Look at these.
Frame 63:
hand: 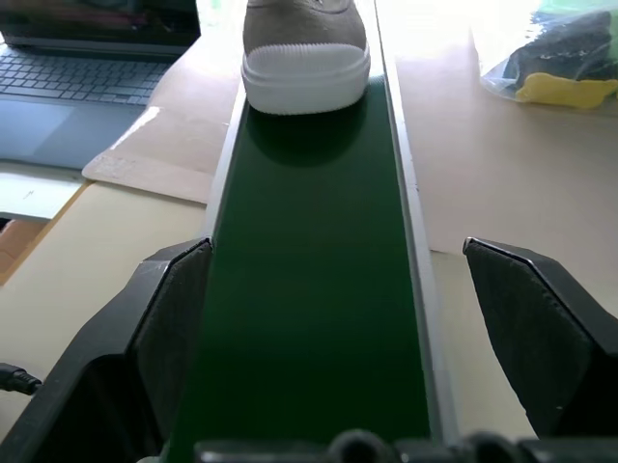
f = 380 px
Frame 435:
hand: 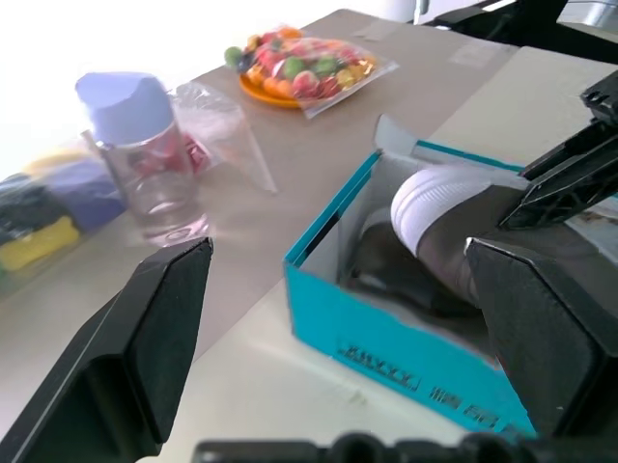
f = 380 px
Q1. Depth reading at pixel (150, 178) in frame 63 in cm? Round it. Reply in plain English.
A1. The image puts pixel (150, 178) in frame 63 at a depth of 25 cm.

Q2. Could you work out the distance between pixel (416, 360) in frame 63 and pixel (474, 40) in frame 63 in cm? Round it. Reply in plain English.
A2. The distance from pixel (416, 360) in frame 63 to pixel (474, 40) in frame 63 is 35 cm.

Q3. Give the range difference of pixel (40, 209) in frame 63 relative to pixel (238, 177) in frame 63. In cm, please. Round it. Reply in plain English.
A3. Taking pixel (238, 177) in frame 63 as the reference, pixel (40, 209) in frame 63 is farther away by 16 cm.

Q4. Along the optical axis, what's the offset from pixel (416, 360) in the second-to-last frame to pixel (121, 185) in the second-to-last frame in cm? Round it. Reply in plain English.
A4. The range offset of pixel (121, 185) in the second-to-last frame beyond pixel (416, 360) in the second-to-last frame is 13 cm.

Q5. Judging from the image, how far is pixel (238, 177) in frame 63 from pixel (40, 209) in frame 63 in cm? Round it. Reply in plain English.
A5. The estimated distance from pixel (40, 209) in frame 63 to pixel (238, 177) in frame 63 is 27 cm.

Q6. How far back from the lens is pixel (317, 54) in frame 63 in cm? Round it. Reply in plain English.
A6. Pixel (317, 54) in frame 63 sits 19 cm from the camera.

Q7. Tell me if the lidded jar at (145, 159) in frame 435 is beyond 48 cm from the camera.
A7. No.

